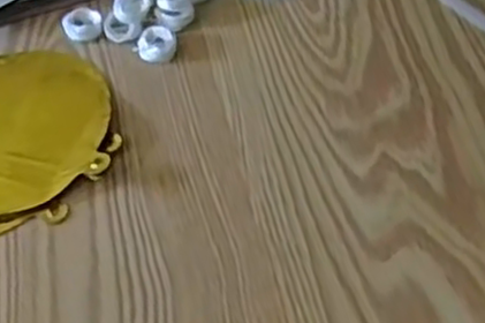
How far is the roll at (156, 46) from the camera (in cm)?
51.8
